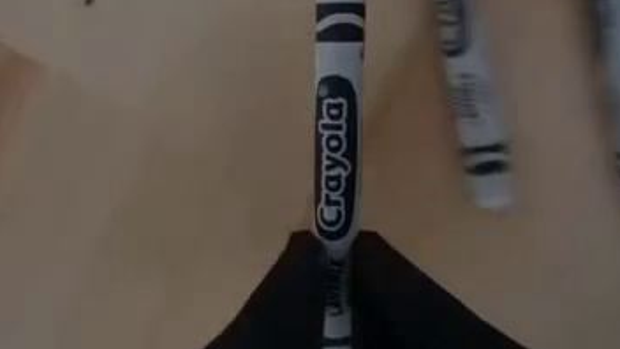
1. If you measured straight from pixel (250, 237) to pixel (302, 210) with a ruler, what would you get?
roughly 13 mm
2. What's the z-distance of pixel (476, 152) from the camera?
roughly 125 mm
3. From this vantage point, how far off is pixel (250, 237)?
roughly 131 mm
